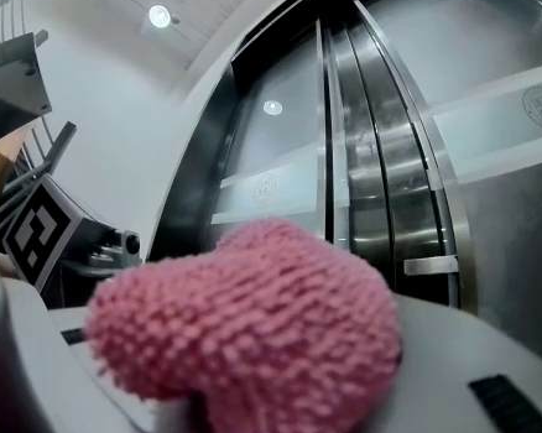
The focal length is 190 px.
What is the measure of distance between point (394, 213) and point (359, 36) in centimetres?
79.8

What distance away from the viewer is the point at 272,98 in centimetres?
87.5

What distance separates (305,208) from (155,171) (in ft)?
11.51

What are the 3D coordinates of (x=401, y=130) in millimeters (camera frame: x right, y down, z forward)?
(318, -200, 356)

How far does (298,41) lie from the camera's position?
90.6cm

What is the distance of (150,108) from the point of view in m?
3.09

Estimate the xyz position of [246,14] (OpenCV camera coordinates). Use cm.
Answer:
(-56.8, -372.9, 226.2)

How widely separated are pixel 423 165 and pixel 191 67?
517.8cm

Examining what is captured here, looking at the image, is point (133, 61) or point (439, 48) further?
point (133, 61)

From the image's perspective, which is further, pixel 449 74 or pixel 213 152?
pixel 213 152

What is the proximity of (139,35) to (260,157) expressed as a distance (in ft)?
17.81

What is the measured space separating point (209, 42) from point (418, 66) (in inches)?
183.27

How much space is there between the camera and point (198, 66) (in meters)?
3.32

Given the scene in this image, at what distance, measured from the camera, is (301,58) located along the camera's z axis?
81.1 cm

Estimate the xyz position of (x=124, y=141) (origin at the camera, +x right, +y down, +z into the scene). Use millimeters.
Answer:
(-2708, -1233, 2772)

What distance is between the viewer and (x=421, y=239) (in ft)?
0.96

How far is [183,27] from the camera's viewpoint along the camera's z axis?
270.7cm

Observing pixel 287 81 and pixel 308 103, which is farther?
pixel 287 81

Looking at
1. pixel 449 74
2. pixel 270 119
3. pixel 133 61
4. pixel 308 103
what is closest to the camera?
pixel 449 74

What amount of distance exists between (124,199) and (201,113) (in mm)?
2737

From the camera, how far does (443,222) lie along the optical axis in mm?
266

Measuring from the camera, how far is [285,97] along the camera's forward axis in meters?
0.79

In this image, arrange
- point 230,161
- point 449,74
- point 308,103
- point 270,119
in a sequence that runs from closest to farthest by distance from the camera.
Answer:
point 449,74, point 308,103, point 270,119, point 230,161
